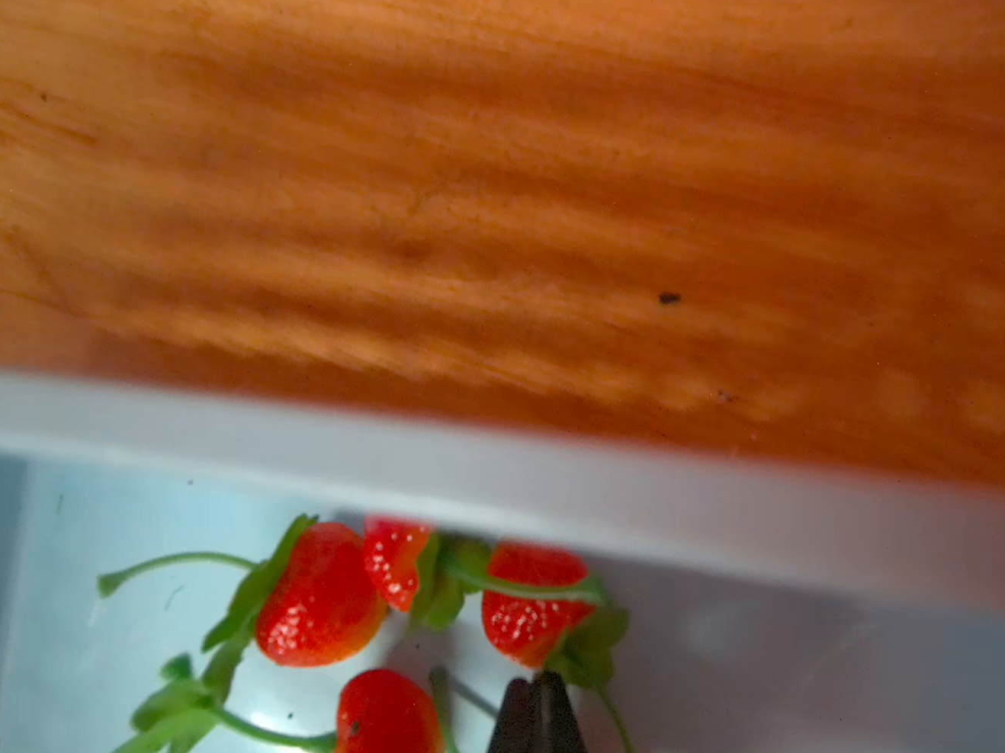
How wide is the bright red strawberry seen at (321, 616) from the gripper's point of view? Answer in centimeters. 2.2 cm
